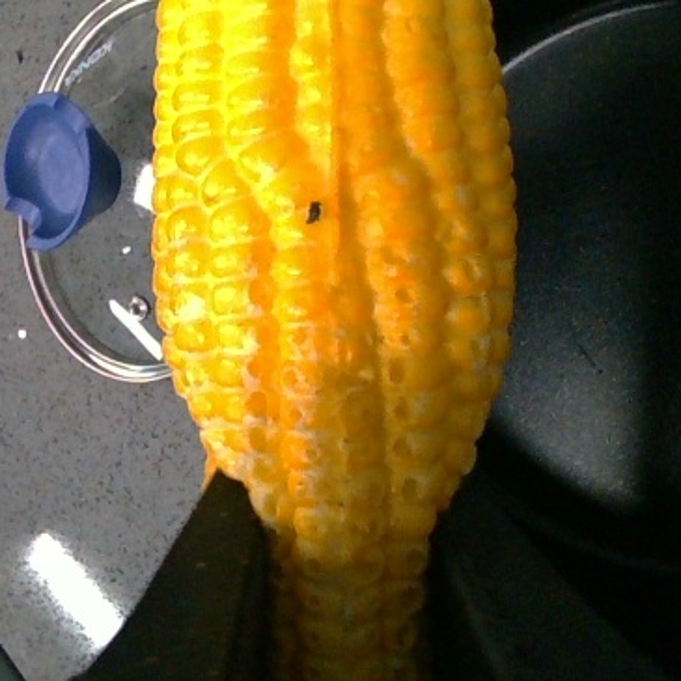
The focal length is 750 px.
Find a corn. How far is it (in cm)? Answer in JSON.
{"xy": [334, 250], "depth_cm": 7.3}
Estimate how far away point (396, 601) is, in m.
0.07
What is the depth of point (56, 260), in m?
0.37
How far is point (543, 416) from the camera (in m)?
0.21
